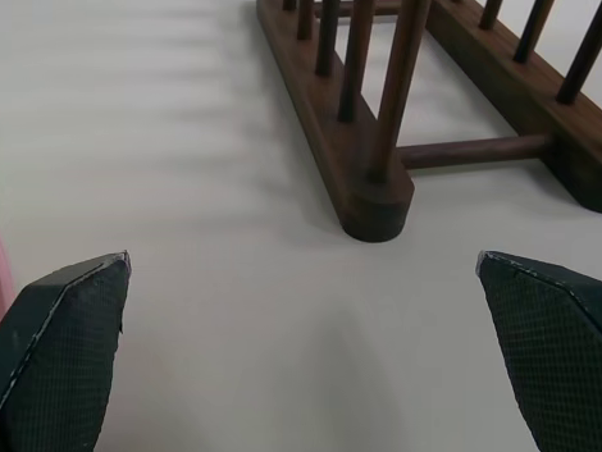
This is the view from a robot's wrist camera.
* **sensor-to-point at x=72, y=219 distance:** 172 mm.
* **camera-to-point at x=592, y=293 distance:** 79 mm.
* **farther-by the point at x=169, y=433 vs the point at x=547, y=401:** 37 mm.
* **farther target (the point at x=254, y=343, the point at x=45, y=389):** The point at x=254, y=343.
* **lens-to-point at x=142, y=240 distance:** 168 mm.
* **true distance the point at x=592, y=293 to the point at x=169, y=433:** 95 mm.
